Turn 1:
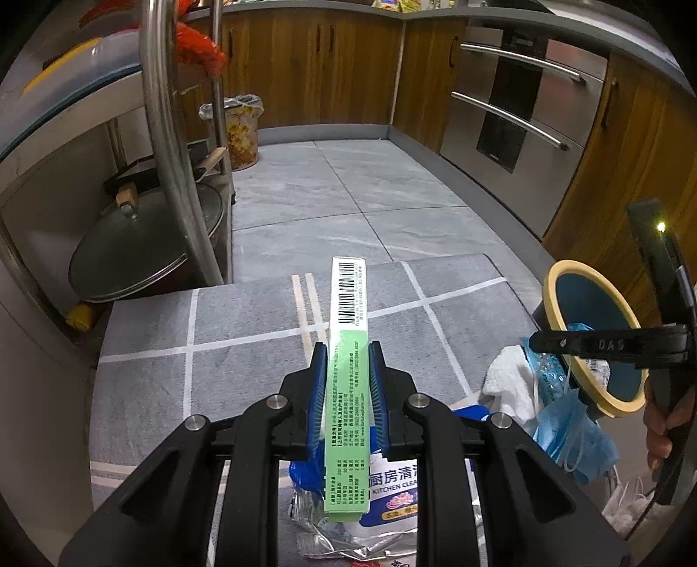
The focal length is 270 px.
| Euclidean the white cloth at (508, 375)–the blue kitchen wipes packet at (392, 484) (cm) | 14.0 |
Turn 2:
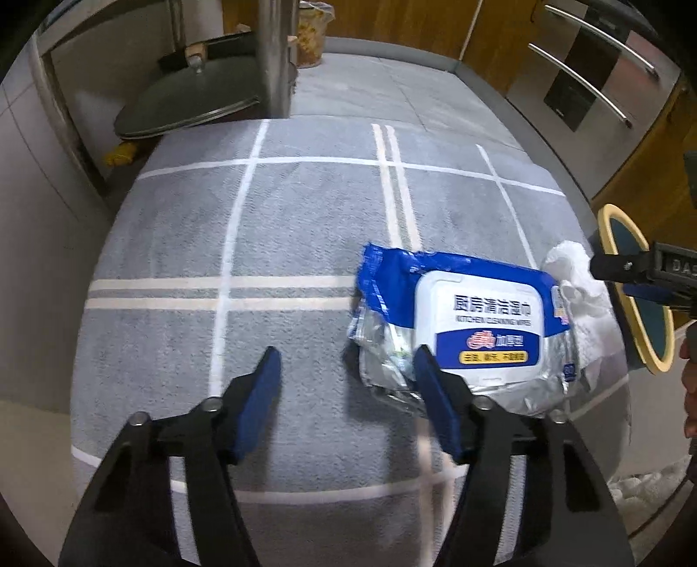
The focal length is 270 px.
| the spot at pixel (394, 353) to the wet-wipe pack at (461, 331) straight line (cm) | 3.8 |
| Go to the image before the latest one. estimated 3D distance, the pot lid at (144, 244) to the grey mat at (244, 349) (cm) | 26.2 |
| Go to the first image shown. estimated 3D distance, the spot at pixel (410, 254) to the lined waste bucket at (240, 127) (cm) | 81.9 |
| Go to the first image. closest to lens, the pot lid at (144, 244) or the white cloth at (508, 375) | white cloth |
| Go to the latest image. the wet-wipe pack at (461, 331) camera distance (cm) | 13.2 |
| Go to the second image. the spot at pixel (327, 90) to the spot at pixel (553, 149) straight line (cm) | 79.6 |
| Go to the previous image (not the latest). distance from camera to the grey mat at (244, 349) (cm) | 23.2 |
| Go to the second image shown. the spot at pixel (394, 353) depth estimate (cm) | 12.9 |
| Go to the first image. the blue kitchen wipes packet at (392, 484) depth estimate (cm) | 13.9 |
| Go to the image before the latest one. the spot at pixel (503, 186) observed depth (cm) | 73.3 |
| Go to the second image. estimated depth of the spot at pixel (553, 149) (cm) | 60.7 |
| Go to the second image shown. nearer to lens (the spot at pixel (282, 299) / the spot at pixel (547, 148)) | spot at pixel (282, 299) |
